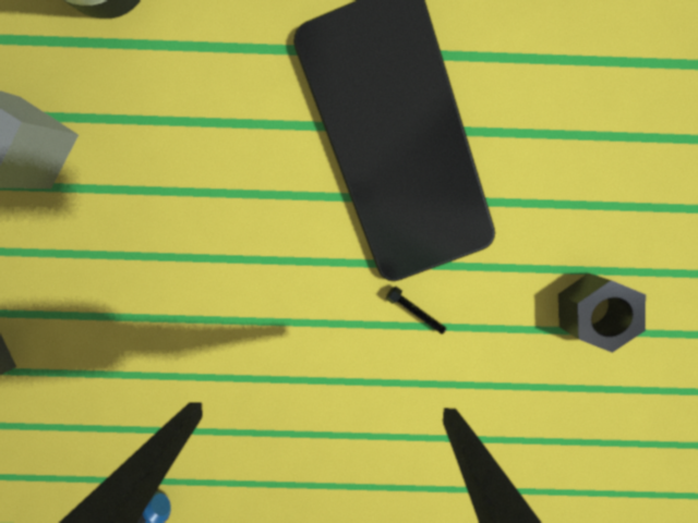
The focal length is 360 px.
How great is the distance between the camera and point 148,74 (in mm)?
201

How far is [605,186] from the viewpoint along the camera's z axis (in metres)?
0.213

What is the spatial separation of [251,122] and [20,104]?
0.397 ft

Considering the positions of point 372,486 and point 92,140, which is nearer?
point 92,140

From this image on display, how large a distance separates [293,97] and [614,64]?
18.1 cm

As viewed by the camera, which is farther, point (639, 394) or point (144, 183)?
point (639, 394)

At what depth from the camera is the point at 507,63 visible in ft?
0.657

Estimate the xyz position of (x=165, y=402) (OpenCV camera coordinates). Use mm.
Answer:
(-122, 94, 238)

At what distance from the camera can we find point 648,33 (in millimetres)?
198

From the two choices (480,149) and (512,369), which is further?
(512,369)

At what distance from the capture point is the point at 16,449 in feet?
0.801

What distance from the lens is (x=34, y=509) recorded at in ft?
0.830

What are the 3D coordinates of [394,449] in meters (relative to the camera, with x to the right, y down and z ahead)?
(0.031, 0.129, 0.245)

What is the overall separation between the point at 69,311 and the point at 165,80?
0.154m

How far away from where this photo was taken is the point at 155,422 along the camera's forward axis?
24.1 centimetres

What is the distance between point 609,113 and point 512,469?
9.26 inches

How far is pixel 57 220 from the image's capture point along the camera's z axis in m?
0.216

